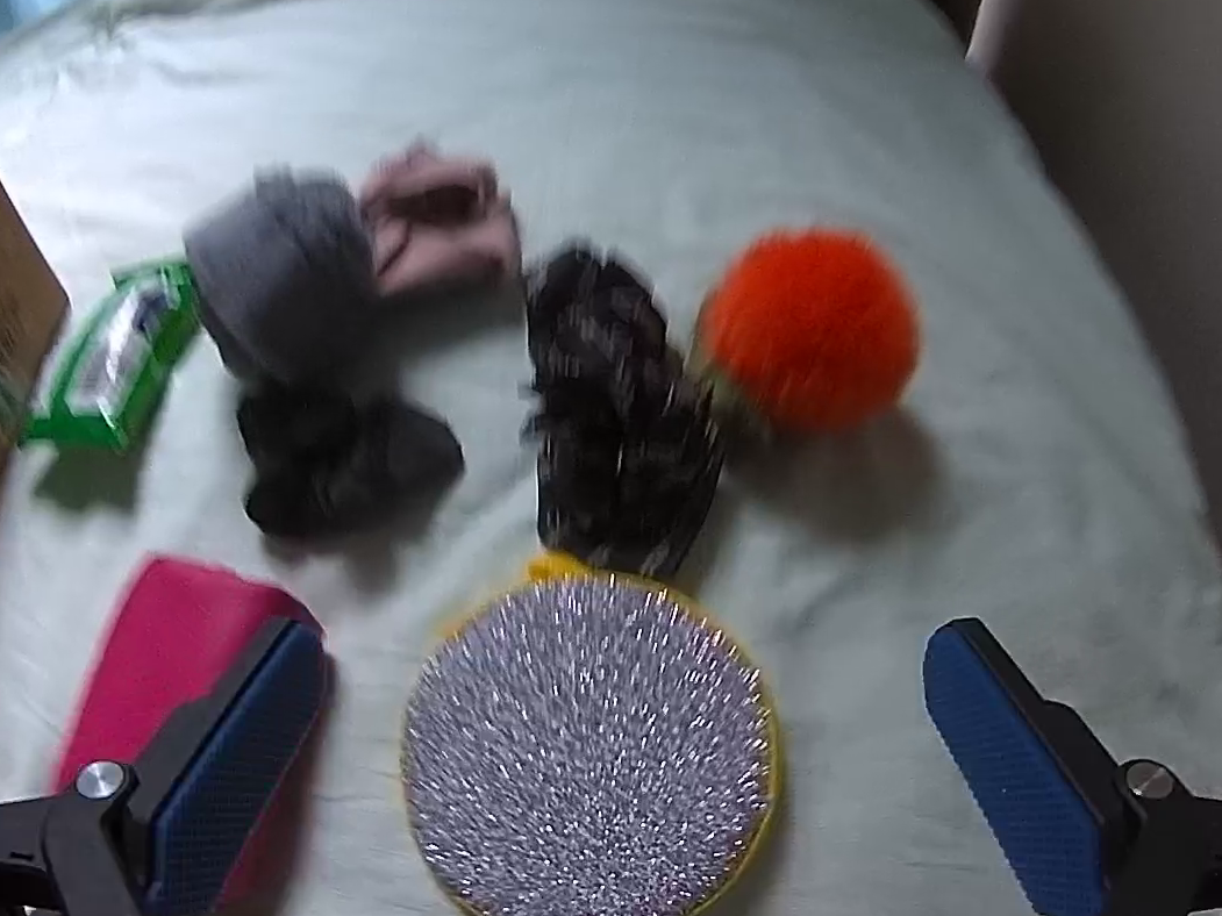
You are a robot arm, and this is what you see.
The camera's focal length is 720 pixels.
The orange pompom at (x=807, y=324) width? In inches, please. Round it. about 3 inches
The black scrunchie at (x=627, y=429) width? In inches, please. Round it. about 2 inches
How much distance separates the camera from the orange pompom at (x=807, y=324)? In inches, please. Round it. about 8 inches
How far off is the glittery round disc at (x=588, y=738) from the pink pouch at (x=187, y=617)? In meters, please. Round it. about 0.12 meters
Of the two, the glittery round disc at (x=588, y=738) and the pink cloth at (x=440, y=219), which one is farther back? the pink cloth
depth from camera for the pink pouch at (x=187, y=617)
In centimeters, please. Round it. about 17 centimeters
